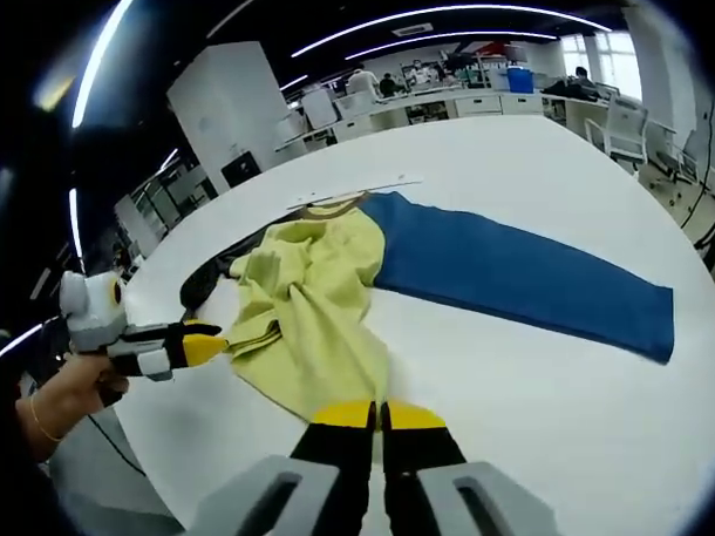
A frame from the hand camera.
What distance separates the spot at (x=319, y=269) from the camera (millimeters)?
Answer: 282 millimeters.
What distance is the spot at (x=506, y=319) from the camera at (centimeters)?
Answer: 16.4 centimeters.
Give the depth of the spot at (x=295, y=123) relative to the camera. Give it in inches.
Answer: 86.7 inches.
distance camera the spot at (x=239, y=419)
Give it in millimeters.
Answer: 178 millimeters.
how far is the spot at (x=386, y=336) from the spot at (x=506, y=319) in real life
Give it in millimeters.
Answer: 100 millimeters.
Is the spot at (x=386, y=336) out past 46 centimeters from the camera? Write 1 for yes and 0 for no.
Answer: 0
